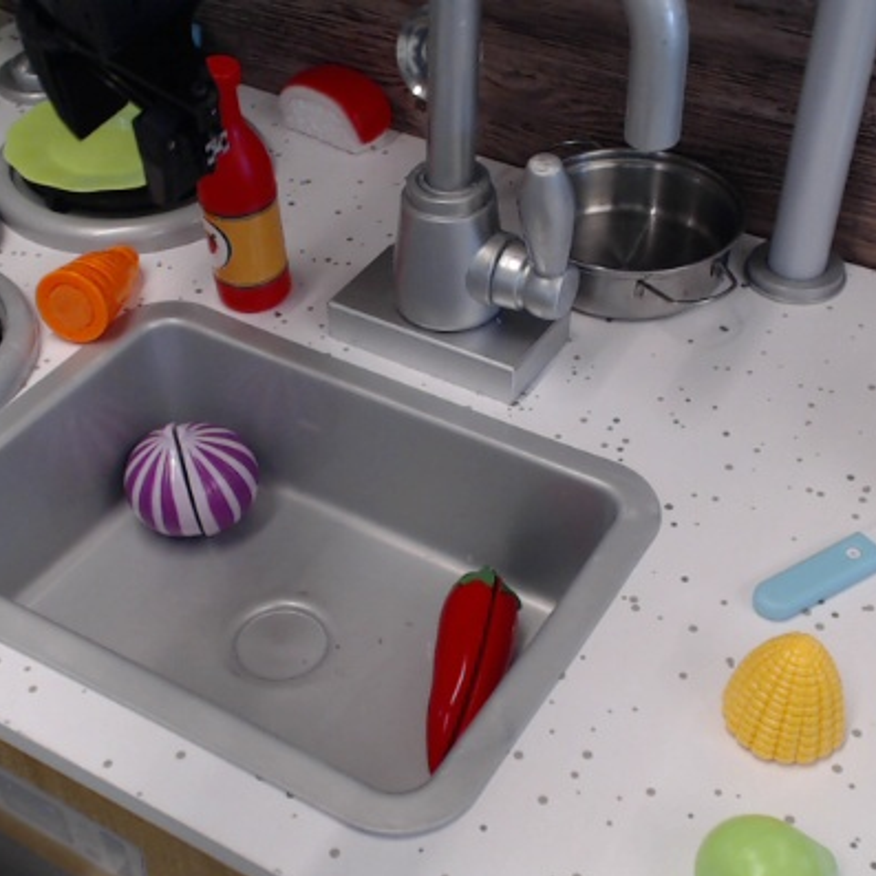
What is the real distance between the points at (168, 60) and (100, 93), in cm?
7.9
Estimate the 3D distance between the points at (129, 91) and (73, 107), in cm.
4.9
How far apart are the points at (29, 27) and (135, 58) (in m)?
0.054
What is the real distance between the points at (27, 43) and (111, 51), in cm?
5.5
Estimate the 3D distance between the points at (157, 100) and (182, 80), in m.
0.023
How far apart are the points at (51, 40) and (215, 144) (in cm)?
7.6
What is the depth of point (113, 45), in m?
0.445
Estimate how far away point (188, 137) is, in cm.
46.2
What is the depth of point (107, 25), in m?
0.437
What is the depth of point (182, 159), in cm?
47.2
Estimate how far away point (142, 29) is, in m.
0.451
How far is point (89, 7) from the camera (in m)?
0.433
